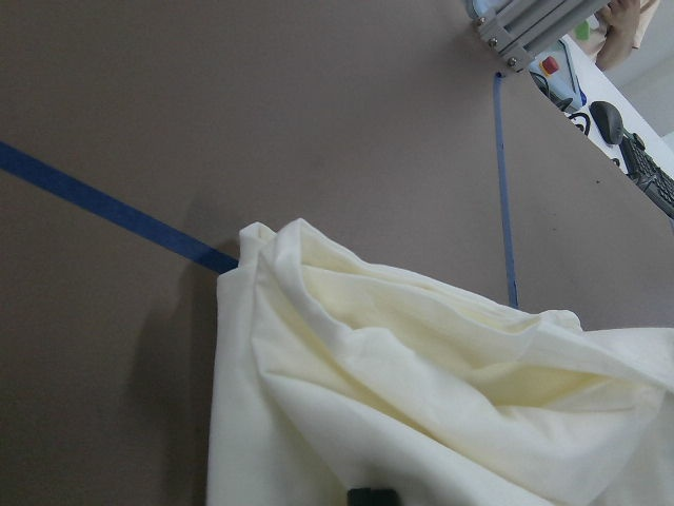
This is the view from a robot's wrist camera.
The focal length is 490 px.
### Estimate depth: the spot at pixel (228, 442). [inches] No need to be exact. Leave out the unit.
7

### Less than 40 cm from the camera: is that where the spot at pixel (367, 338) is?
yes

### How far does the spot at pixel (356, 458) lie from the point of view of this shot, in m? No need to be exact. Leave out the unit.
0.17

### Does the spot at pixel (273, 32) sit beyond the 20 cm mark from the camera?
yes

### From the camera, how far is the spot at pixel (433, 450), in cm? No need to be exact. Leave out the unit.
17

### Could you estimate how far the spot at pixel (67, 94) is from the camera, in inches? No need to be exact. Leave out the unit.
8

